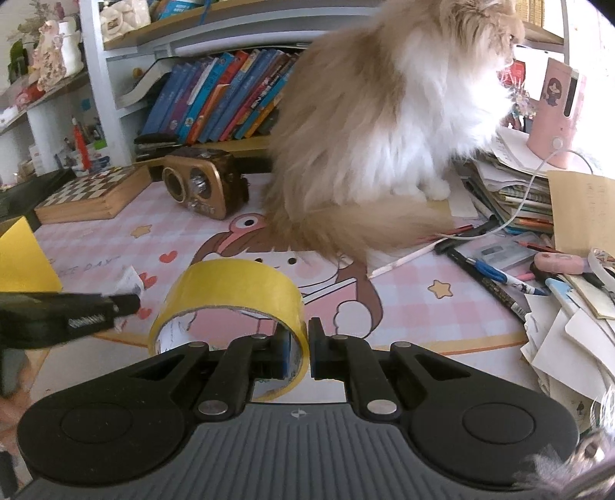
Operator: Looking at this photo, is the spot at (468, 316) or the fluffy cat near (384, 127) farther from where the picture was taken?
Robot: fluffy cat near (384, 127)
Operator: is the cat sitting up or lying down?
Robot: sitting up
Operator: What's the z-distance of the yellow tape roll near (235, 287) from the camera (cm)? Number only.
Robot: 11.9
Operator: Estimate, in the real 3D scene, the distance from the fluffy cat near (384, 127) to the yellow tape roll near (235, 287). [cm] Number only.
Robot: 23.8
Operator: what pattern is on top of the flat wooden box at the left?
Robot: a checkerboard pattern
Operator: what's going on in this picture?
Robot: a fluffy cream and white cat sits on a cluttered desk with books, pens and papers around it, while a black gripper is in the foreground by a yellow ring-shaped roll.
